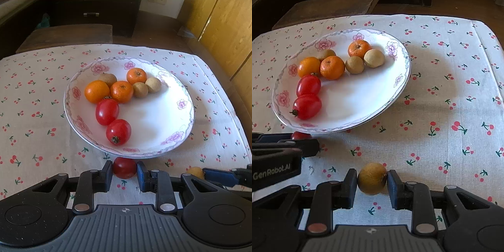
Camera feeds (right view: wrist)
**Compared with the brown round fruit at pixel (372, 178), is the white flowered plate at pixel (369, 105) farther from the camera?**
Yes

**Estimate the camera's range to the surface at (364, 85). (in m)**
Roughly 0.237 m

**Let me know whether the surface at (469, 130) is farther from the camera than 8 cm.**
Yes

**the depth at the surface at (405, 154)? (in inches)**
Roughly 7.5 in

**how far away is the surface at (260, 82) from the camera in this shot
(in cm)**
Roughly 28.6 cm

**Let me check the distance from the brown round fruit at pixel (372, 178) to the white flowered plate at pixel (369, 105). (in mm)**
Roughly 103 mm

